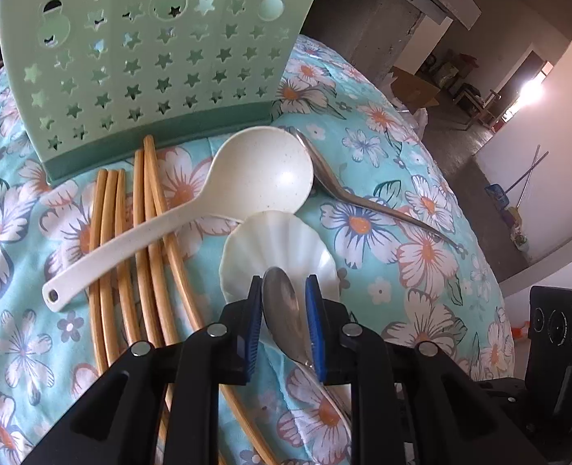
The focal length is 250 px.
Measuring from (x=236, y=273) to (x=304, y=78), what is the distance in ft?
0.751

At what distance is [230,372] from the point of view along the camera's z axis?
0.067 m

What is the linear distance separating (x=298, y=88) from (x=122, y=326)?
0.252 m

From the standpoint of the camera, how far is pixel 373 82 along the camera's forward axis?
497 millimetres

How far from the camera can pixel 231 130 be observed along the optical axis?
0.566 ft

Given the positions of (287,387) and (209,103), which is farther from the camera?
(209,103)

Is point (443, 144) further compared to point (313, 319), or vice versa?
point (443, 144)

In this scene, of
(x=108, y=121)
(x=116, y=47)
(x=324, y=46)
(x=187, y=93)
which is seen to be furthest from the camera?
(x=324, y=46)

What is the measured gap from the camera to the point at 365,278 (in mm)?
154

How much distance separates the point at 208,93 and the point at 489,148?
109.54 inches

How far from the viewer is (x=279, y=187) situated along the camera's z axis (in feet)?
0.484

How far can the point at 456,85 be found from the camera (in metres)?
2.922

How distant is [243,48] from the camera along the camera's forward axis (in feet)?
0.410

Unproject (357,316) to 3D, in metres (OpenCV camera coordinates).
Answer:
(0.043, 0.051, 0.141)

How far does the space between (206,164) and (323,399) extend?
15.7 cm

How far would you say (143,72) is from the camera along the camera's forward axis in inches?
3.97

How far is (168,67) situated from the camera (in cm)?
10.8

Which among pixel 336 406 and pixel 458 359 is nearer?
pixel 336 406

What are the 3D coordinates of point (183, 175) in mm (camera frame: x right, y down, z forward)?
(-63, -35, 142)

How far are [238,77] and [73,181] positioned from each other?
5.08 inches

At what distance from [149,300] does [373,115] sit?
0.892ft

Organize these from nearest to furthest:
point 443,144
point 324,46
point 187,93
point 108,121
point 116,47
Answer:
point 116,47 < point 108,121 < point 187,93 < point 324,46 < point 443,144

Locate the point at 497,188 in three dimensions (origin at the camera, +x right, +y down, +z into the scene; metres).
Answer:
(1.961, -0.379, 1.678)
